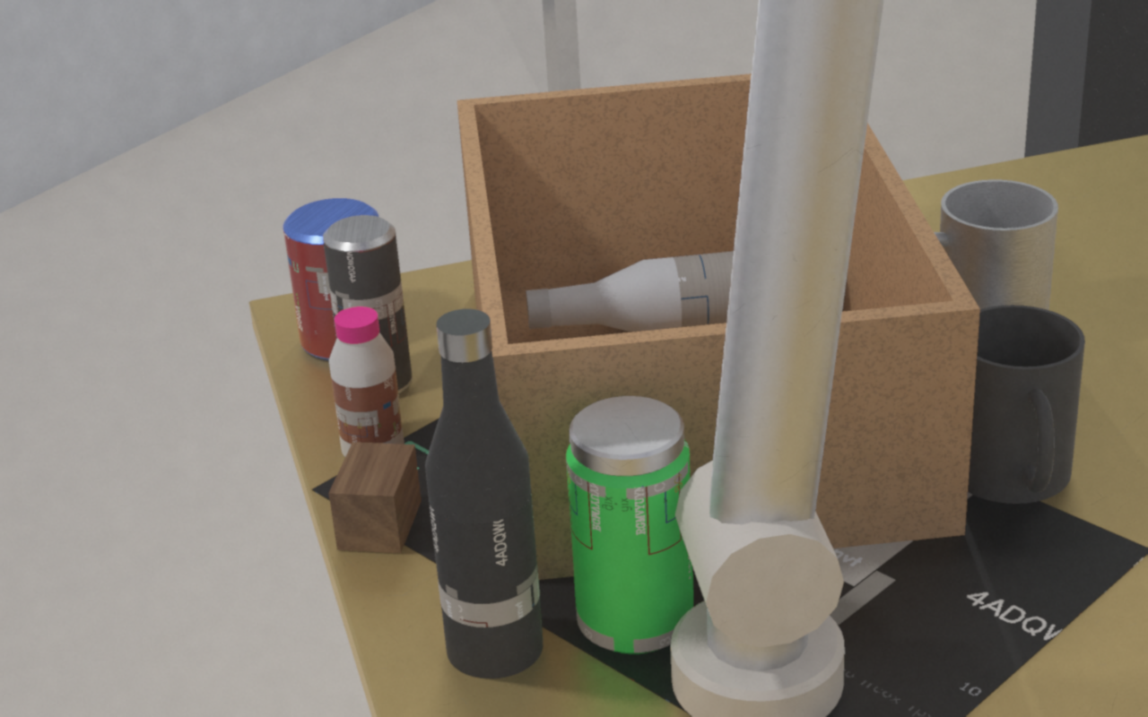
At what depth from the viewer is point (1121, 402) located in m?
1.337

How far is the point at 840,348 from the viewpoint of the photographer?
1126 millimetres

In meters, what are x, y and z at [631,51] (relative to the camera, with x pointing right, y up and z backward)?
(0.137, 0.726, -4.360)

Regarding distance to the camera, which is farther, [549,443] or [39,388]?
[39,388]

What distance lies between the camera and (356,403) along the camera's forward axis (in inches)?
50.92

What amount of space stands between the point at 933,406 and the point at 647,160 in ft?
1.338

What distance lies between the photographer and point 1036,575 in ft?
3.833

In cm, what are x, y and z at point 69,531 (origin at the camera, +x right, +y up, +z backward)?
(-76.5, -26.2, -279.9)

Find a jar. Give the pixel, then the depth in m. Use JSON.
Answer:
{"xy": [629, 522], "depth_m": 1.067}

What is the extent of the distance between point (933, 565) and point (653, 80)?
10.222 ft

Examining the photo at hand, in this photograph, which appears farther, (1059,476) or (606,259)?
(606,259)

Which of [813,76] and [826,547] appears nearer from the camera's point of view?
[813,76]

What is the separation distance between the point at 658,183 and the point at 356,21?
10.350 ft

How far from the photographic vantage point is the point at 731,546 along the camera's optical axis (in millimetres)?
994

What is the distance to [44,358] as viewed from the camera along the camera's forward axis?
3.257 metres

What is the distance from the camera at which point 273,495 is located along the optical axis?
9.358ft

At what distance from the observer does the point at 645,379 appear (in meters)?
1.124

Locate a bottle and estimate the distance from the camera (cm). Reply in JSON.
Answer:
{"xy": [482, 512], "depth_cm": 105.0}

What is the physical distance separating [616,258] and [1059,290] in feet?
1.174
